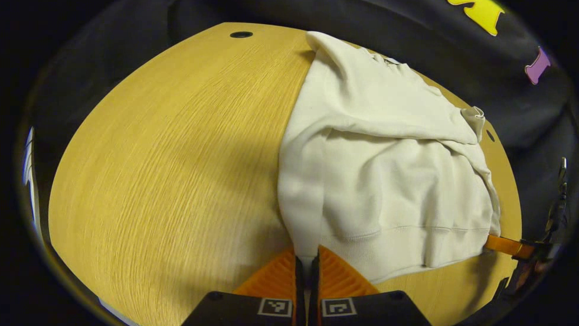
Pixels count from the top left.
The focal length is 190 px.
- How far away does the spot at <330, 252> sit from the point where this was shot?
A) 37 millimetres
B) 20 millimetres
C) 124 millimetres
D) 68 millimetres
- C
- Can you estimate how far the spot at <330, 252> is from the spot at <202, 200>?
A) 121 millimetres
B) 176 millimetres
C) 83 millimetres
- A
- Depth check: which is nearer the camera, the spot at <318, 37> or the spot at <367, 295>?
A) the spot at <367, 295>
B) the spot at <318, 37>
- A
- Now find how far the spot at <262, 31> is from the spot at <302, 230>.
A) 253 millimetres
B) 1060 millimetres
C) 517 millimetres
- C
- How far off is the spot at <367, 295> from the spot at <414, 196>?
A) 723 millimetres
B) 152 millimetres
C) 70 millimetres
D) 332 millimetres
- B
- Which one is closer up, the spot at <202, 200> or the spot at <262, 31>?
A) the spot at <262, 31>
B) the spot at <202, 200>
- B
